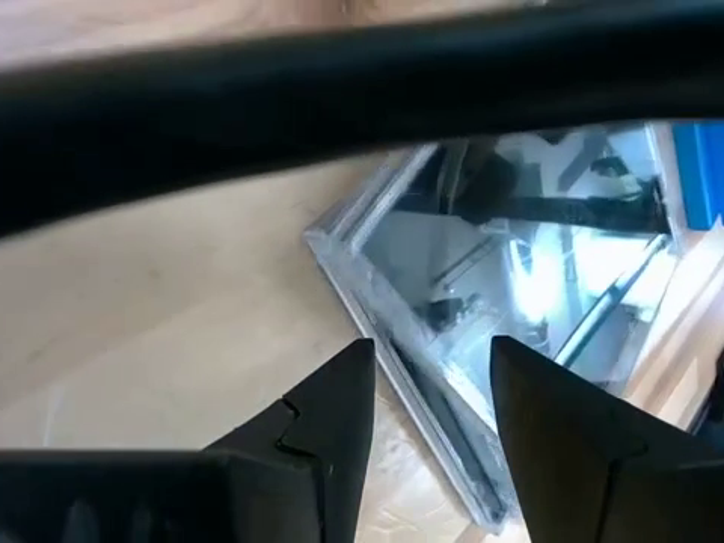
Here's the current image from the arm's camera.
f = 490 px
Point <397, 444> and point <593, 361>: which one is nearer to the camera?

point <397, 444>

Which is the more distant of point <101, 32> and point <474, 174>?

point <474, 174>

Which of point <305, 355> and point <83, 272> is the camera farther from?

point <305, 355>

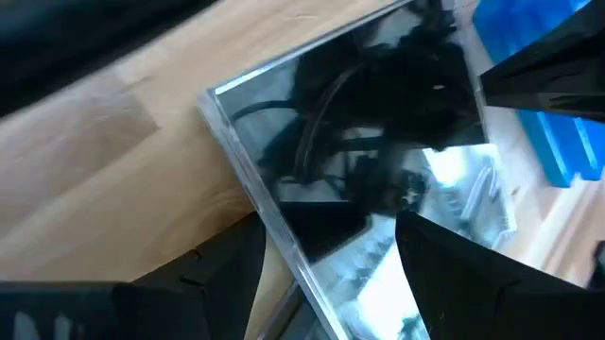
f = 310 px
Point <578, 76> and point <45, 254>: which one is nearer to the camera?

point <45, 254>

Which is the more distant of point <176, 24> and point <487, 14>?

point <487, 14>

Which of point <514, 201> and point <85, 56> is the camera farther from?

point <514, 201>

